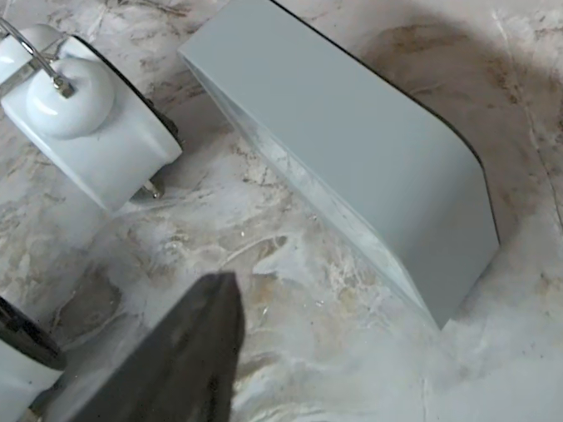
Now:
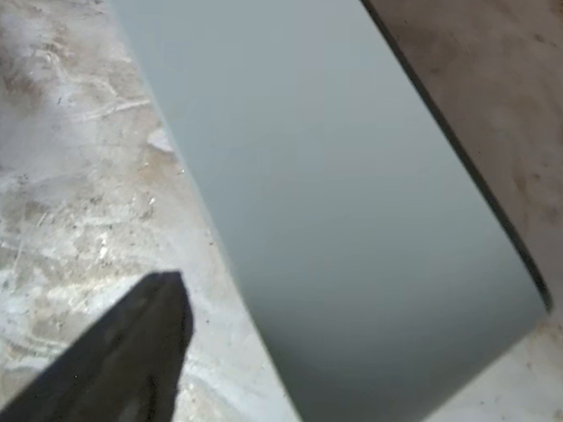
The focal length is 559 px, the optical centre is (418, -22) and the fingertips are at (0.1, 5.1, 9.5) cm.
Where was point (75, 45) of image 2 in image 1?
[191, 230]
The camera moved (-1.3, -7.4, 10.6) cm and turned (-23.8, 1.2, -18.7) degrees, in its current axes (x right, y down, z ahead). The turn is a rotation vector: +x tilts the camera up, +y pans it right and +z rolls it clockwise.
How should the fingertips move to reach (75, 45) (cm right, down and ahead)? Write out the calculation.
In image 1: (191, 230)
Lens distortion: small, but non-square pixels can throw off triangulation
Depth ≈ 21.5 cm
Right of the camera ≈ -13.2 cm
Down from the camera ≈ 2.4 cm
From the fingertips = (right, down, depth) - fingertips = (-13.2, 2.4, 21.5) - (0.1, 5.1, 9.5) = (-13.3, -2.7, 12.0) cm
Between the fingers? no
